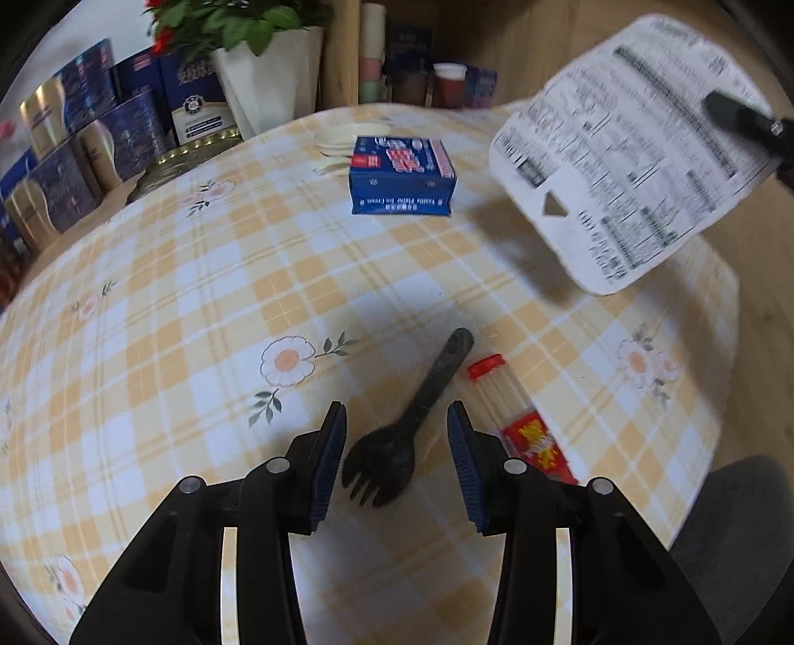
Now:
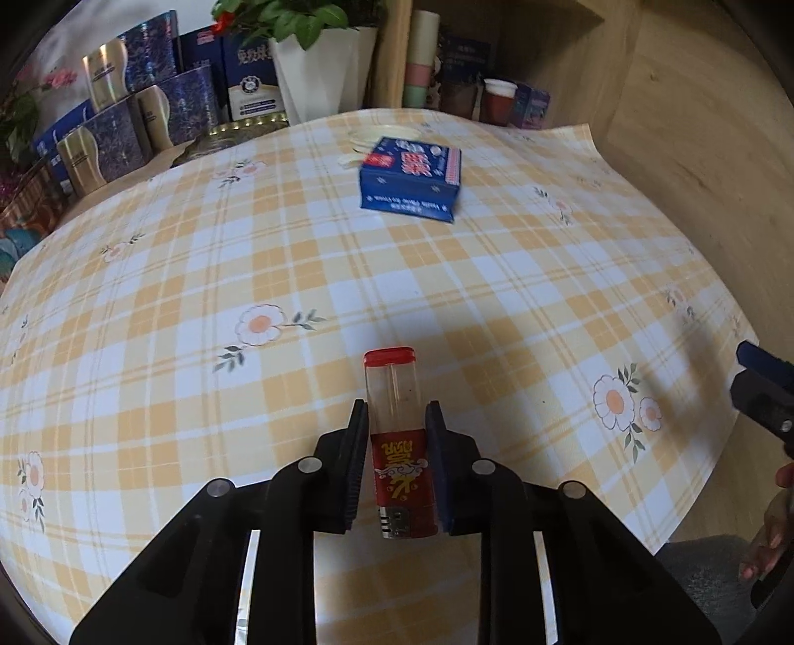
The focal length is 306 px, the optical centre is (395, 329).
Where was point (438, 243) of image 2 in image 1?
[444, 239]
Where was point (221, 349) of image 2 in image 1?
[250, 397]
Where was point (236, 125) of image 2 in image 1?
[184, 149]
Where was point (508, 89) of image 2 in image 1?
[458, 72]
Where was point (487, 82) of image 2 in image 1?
[436, 68]
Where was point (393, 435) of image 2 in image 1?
moved
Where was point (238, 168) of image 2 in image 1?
[204, 192]
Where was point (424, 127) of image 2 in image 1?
[385, 121]
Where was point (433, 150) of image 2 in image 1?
[414, 144]
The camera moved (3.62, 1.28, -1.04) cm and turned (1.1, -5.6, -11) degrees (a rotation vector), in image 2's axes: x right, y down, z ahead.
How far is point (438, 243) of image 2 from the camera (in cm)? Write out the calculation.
In image 1: (444, 239)
Lens distortion: small
With the camera's turn undone = (444, 239) rotated by (-1.1, 5.6, 11) degrees = (491, 257)
Shift in x = 491 − 438 = 53 px
Pixels from centre = 491 − 395 = 96 px
Depth = (focal length × move right − pixels from centre × move ahead) / shift = (306 × 3.62 − 96 × (-1.04)) / 53 = (1107.72 − (-99.84)) / 53 = 1207.56 / 53 = 22.8 cm
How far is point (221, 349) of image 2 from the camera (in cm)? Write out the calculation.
In image 1: (250, 397)
Lens distortion: too large to triangulate
Depth ≈ 15.9 cm
